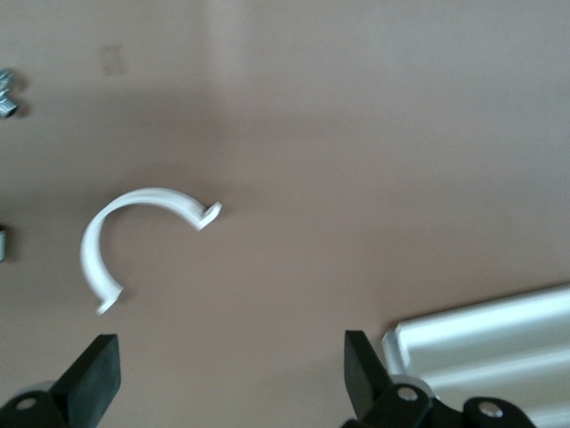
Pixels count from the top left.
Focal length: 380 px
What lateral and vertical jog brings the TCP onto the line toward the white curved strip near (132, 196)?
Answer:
Left by 13.4 centimeters, up by 3.7 centimeters
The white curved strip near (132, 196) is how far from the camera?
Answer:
43.7 centimeters
